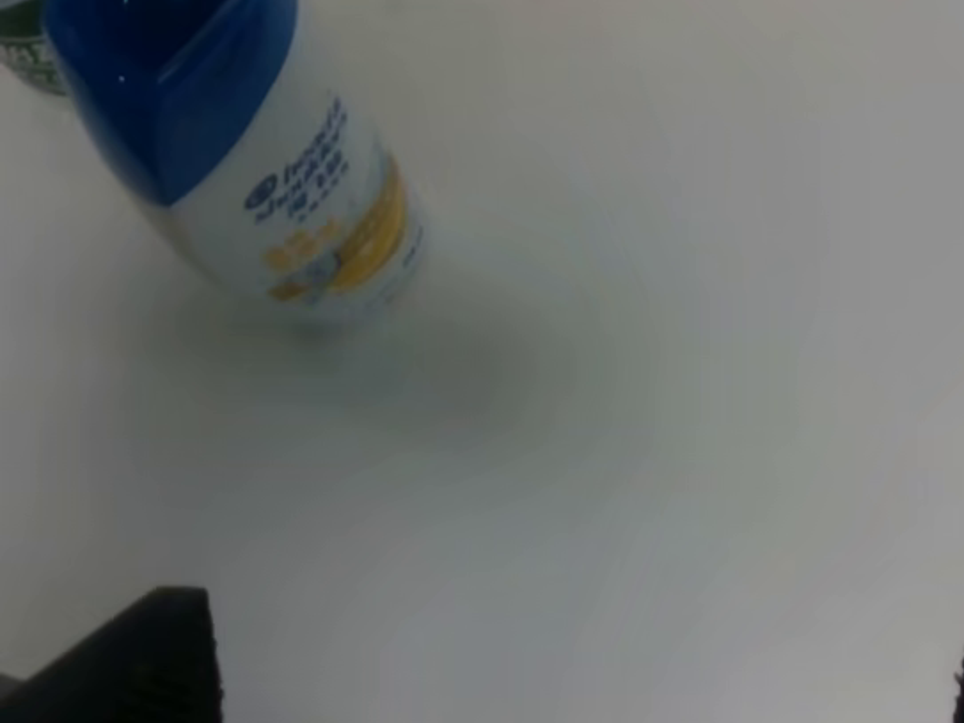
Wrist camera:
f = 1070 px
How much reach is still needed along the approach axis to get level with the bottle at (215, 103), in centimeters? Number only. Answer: 10.2
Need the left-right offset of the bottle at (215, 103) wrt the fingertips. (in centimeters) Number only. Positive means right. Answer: -6.7
